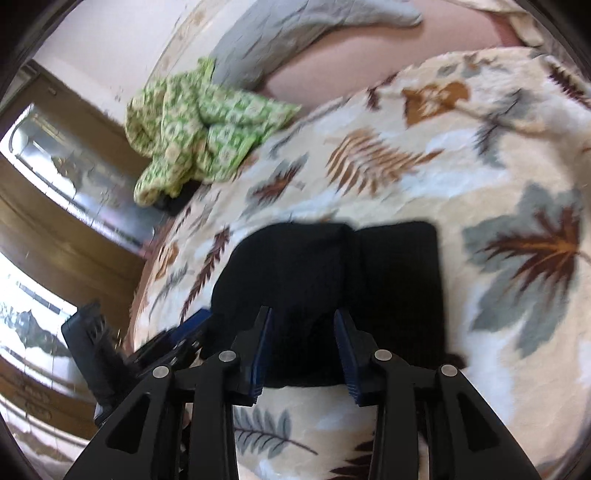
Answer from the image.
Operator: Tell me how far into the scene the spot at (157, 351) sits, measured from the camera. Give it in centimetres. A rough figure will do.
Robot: 19 centimetres
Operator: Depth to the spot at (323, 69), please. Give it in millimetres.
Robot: 411 millimetres
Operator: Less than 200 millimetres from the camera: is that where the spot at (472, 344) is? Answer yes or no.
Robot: yes
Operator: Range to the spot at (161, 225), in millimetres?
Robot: 1120 millimetres
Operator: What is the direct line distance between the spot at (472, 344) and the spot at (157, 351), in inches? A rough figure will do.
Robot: 11 inches
